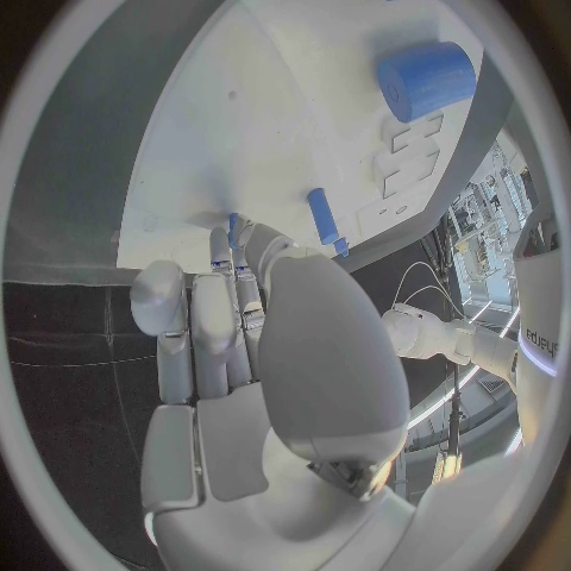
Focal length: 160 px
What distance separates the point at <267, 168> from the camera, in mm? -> 104 mm
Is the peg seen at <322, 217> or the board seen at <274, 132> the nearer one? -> the board
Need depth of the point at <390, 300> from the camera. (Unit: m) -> 0.652 m
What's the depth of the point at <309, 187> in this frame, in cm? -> 13.5 cm
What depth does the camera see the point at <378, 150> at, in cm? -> 11.1 cm
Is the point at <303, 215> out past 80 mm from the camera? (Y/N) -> Y
